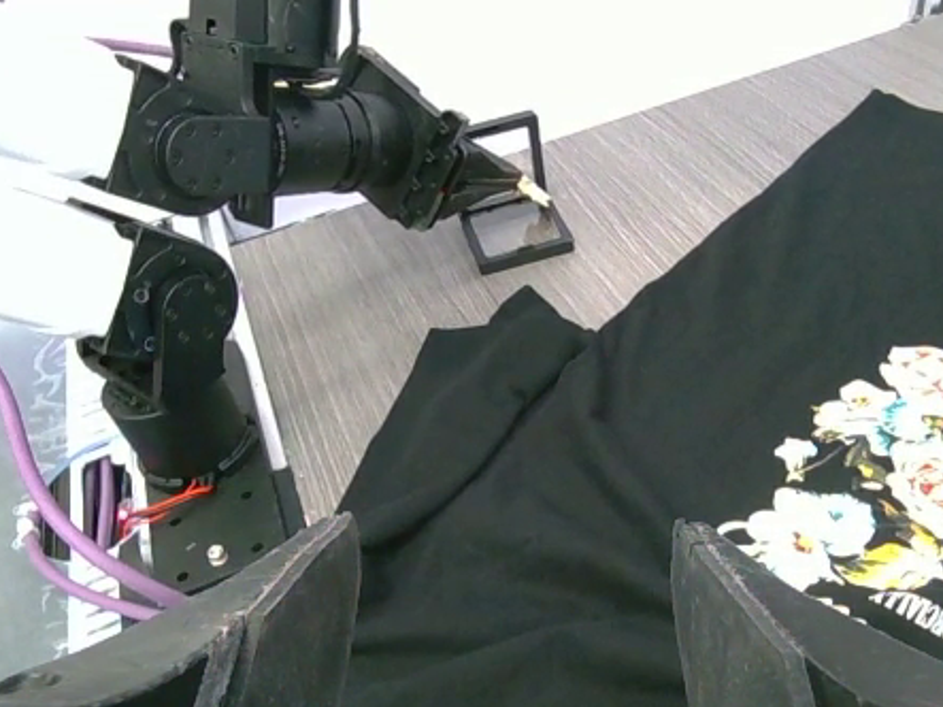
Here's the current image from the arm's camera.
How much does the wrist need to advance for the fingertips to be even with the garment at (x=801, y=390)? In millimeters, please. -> 238 millimeters
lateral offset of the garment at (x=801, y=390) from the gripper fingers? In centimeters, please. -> right: 15.4 centimeters
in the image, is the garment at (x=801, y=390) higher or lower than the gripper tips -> higher
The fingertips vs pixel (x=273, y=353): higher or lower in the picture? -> lower
